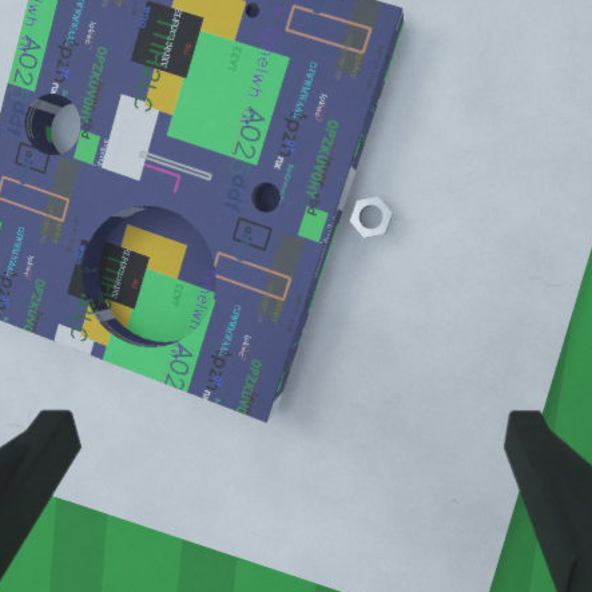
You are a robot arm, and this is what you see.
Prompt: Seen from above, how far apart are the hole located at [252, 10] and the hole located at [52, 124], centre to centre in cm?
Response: 8

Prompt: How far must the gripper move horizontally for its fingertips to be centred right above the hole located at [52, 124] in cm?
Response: 13

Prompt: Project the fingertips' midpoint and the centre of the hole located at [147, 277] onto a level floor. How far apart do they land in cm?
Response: 8

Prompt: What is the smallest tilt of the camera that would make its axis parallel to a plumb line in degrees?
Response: 15

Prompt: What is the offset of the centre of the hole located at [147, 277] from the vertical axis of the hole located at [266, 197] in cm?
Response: 5

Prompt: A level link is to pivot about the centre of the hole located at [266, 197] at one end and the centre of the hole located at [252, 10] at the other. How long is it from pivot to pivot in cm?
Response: 6

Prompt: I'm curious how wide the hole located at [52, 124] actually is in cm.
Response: 2

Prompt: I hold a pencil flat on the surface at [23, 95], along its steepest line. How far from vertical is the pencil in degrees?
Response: 90

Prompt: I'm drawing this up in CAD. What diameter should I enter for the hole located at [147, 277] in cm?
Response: 5

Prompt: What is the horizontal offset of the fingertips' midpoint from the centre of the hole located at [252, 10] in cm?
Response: 12

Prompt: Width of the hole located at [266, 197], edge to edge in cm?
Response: 1

